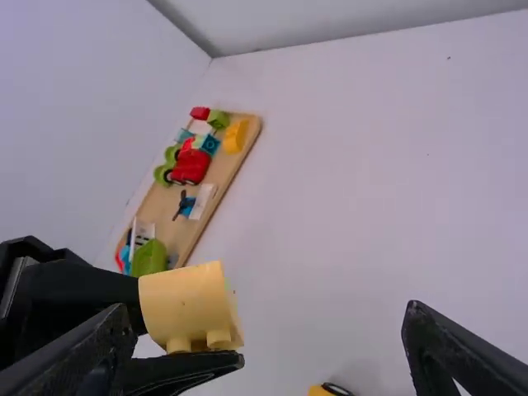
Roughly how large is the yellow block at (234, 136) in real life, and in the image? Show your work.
True span ≈ 5.6 cm
Edges: (231, 154), (237, 122)
Span in pixels = √((237 − 231)² + (154 − 122)²) = 33 px
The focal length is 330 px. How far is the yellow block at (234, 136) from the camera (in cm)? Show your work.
Distance from the camera = focal length × true span ÷ span in pixels = 330 × 5.6 ÷ 33 = 56.0 cm
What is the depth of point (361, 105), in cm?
40.8
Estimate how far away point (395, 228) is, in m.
0.306
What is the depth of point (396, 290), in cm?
28.0
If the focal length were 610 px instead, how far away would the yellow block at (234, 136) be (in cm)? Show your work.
Distance from the camera = focal length × true span ÷ span in pixels = 610 × 5.6 ÷ 33 = 103.5 cm
